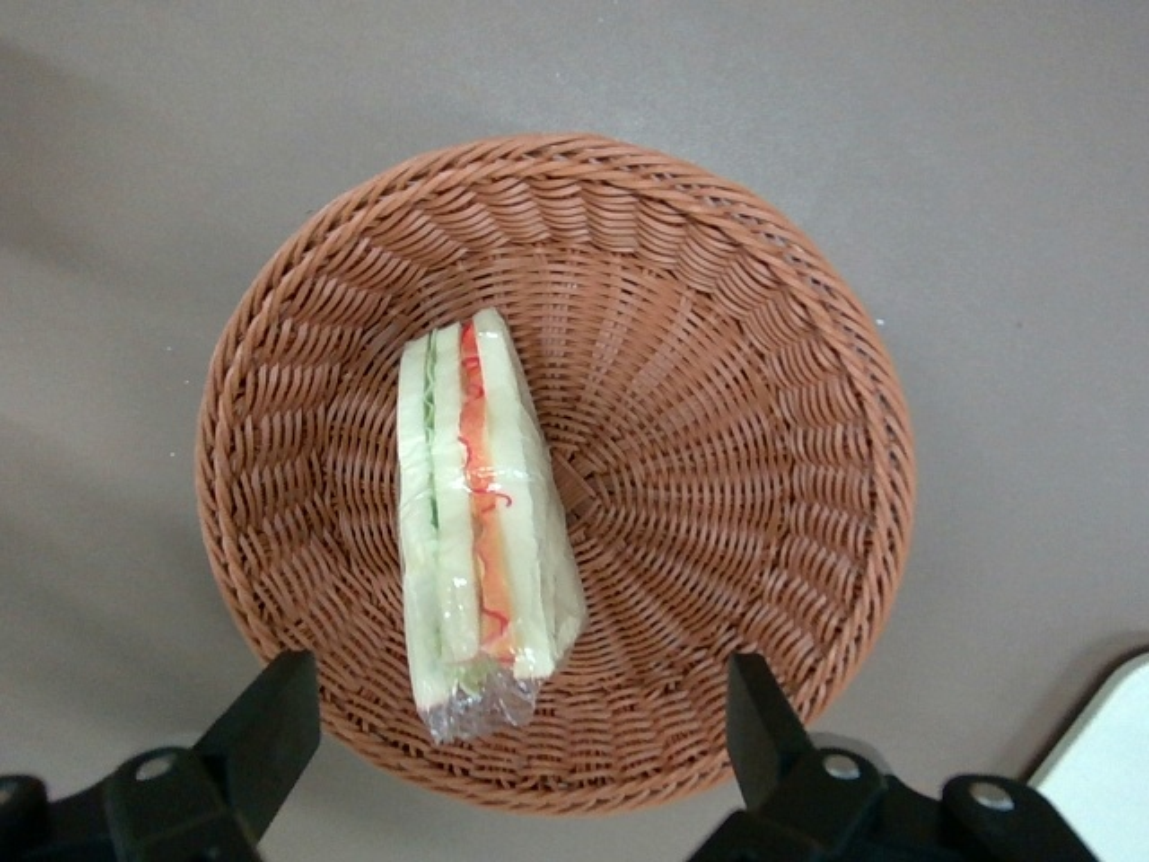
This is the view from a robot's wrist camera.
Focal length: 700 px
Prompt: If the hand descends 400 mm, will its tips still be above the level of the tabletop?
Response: Nope.

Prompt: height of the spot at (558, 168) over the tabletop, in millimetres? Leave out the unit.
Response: 57

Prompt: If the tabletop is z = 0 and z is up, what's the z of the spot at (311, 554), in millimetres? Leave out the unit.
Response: 21

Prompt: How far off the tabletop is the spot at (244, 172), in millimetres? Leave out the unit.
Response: 0

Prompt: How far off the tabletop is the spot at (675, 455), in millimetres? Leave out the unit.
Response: 15

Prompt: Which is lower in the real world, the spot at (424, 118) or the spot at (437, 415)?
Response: spot at (424, 118)

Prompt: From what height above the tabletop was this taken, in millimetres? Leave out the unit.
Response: 319

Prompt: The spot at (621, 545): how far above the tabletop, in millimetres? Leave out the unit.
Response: 16

